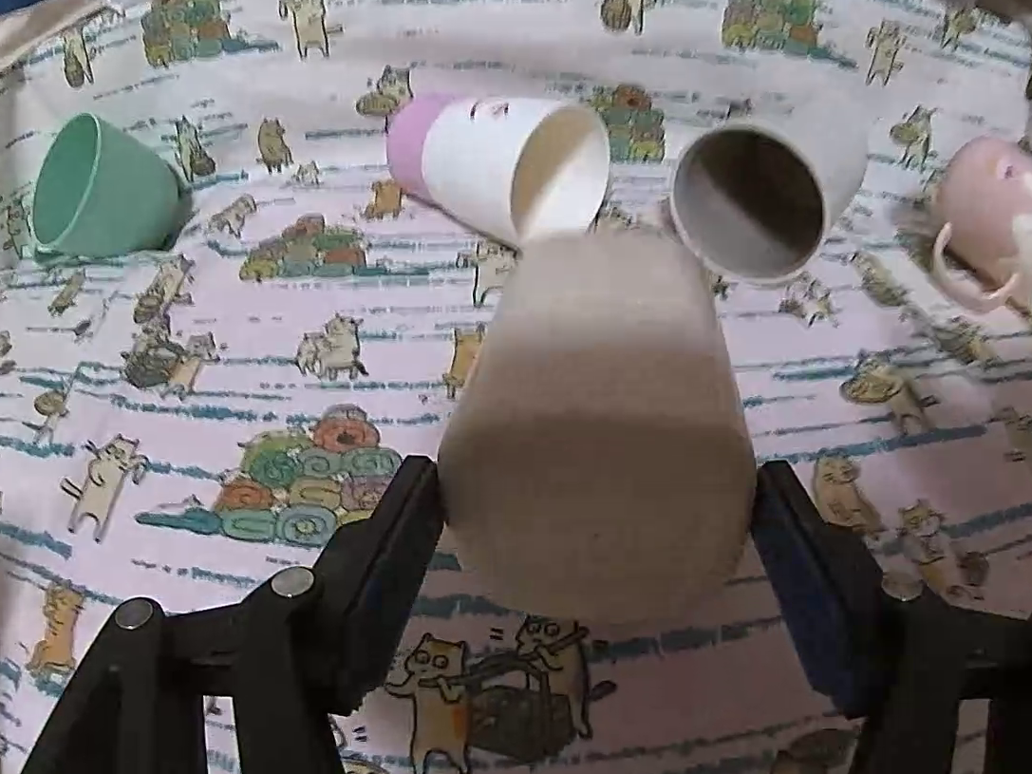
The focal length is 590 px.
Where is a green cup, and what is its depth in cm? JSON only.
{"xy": [102, 191], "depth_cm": 25.7}
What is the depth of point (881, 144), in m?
0.41
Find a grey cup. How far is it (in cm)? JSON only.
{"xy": [761, 191], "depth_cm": 34.4}
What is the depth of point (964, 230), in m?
0.30
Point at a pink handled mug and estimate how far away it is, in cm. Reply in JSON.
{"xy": [1018, 224], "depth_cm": 26.5}
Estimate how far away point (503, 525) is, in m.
0.11
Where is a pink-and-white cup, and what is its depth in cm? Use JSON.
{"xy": [500, 158], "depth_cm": 25.7}
